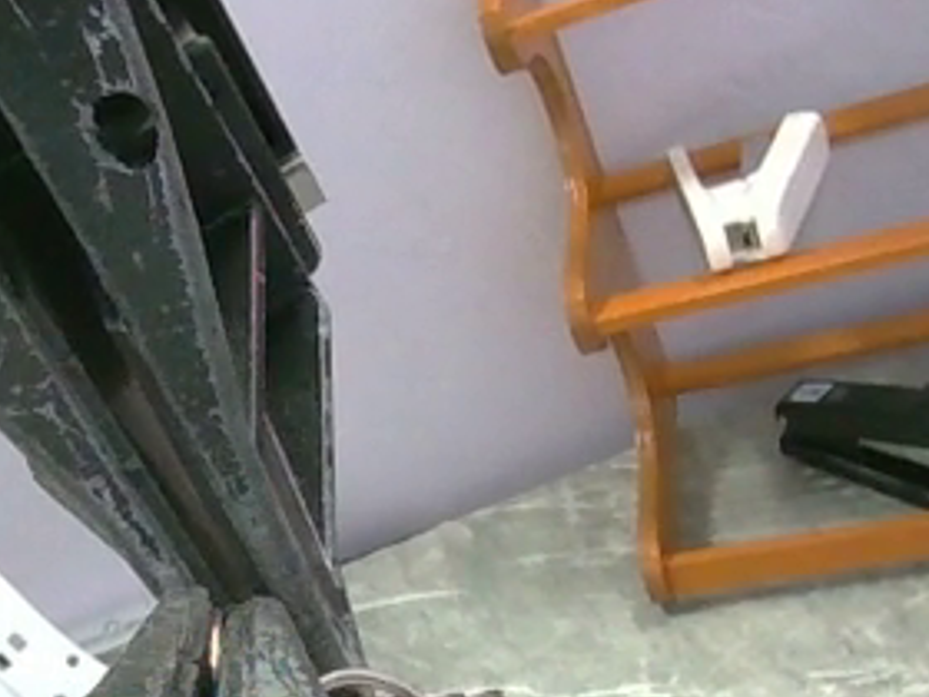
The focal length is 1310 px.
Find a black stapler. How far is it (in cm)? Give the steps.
Pixel: (854, 433)
Edge pixels: (917, 506), (920, 386)
Span in the image = sqrt((920 - 917)^2 + (506 - 386)^2) = 120 px
True span ≈ 6.0 cm
Distance from the camera = focal length * true span / span in the image = 1310 * 6.0 / 120 = 65.5 cm
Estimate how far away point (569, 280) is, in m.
0.635
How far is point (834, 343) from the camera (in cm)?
73.3
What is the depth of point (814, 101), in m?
0.690
